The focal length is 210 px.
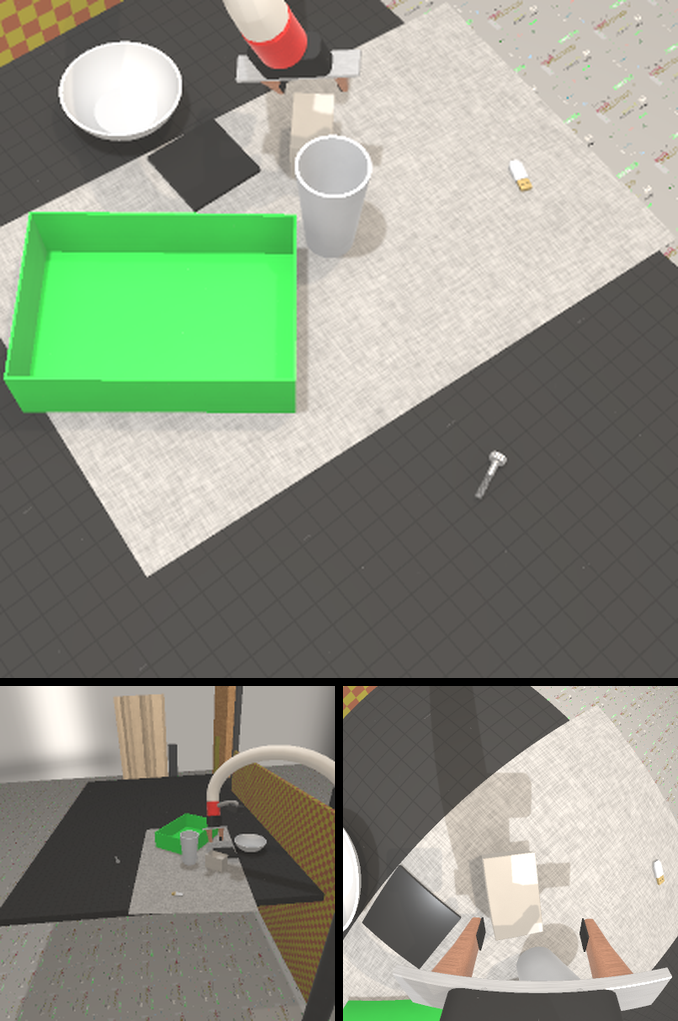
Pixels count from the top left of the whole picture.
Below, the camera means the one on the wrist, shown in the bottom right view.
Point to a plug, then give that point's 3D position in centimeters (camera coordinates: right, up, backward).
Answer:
[658,871], at (19.9, -2.3, -23.8)

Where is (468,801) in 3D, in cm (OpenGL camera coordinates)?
(-4.1, 5.1, -20.3)

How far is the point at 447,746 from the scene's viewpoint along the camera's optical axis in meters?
0.197

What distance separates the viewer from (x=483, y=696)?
198 mm

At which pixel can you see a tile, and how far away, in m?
(409, 917), 0.193 m

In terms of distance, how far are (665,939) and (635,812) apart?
215mm

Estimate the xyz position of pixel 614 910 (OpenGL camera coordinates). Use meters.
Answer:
(0.129, -0.072, -0.237)

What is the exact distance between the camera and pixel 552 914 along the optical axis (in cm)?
22.3

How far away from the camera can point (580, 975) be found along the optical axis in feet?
0.769

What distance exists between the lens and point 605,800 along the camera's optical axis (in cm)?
22.7

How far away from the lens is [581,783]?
0.221m

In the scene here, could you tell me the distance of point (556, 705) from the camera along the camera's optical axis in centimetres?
92.7

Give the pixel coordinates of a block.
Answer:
[512,893]

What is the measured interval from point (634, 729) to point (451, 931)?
1437 mm

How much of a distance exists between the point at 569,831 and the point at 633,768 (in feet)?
0.438

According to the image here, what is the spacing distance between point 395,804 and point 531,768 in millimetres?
144

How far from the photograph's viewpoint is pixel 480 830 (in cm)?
20.7
